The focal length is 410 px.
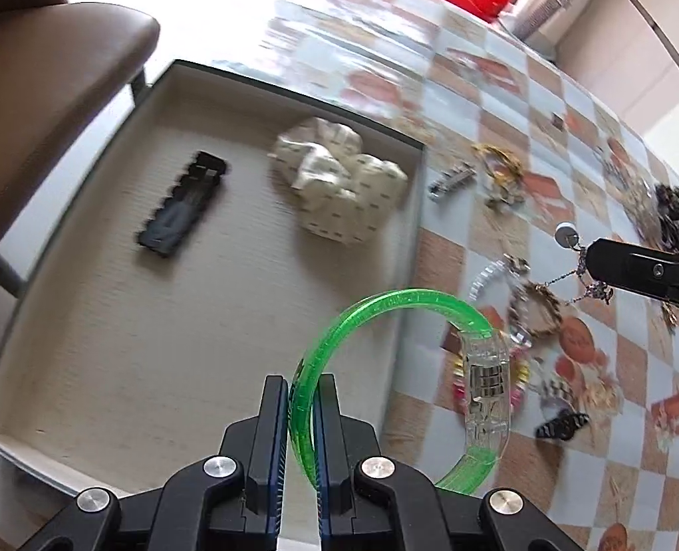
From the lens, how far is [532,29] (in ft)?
4.94

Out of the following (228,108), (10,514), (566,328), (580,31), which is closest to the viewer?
(10,514)

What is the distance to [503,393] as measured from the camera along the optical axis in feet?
0.46

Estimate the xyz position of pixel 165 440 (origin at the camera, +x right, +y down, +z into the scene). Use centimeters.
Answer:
(-9.5, 9.2, 20.0)

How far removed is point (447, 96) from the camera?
0.40 metres

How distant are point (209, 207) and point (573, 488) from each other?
1.181ft

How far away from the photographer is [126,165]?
252 mm

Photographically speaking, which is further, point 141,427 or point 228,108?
point 228,108

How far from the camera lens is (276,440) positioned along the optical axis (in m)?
0.09

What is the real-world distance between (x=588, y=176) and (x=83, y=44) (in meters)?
0.71

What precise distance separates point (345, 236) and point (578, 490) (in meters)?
0.29

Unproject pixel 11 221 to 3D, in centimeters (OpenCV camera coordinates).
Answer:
(-38.3, -6.6, 36.7)

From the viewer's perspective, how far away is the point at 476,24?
482 millimetres

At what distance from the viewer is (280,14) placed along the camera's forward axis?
1.242 ft

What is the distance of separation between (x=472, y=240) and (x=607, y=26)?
164.1 centimetres

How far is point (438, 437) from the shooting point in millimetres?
254

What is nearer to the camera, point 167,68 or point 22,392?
point 22,392

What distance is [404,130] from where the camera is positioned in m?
0.35

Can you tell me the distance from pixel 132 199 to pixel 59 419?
15.0 cm

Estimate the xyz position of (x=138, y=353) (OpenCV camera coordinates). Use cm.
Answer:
(-11.5, 4.5, 21.3)

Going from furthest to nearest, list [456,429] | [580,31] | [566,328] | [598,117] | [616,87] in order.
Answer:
[580,31] → [616,87] → [598,117] → [566,328] → [456,429]

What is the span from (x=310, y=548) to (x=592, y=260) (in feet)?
0.68
